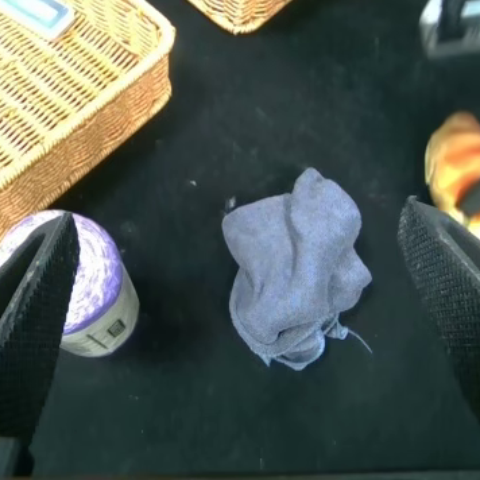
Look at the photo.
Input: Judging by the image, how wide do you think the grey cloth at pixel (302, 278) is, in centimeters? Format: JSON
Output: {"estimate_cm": 9.3}
